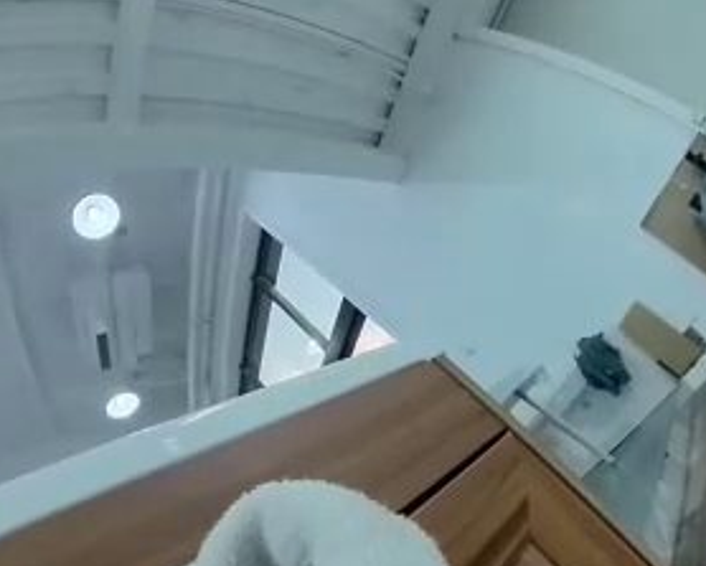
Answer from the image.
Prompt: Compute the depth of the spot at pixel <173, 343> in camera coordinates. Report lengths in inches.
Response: Approx. 246 inches.

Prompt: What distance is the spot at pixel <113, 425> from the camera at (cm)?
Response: Approx. 609 centimetres.

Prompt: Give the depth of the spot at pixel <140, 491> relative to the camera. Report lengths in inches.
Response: Approx. 5 inches.

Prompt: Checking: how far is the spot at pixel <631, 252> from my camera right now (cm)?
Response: Approx. 210 centimetres.

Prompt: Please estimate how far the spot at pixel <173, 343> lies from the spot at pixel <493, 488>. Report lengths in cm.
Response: Approx. 686 centimetres.

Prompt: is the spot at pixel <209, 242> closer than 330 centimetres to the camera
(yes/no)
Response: No.

